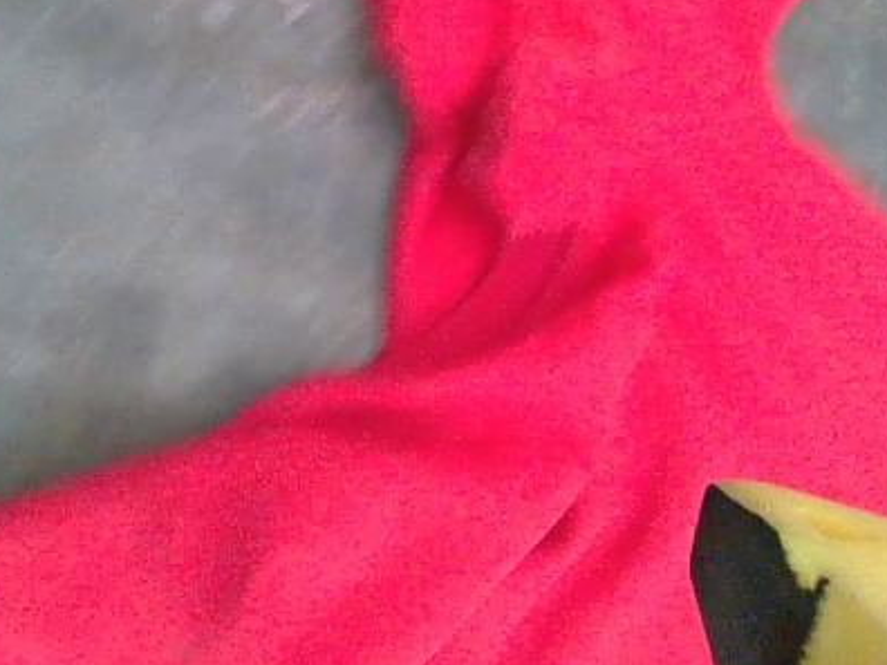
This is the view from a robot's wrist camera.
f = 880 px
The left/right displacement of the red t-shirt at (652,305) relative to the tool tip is 0.093 meters to the right.
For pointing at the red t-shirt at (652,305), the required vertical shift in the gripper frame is down.
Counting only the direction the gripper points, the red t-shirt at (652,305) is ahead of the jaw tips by 0.146 meters.
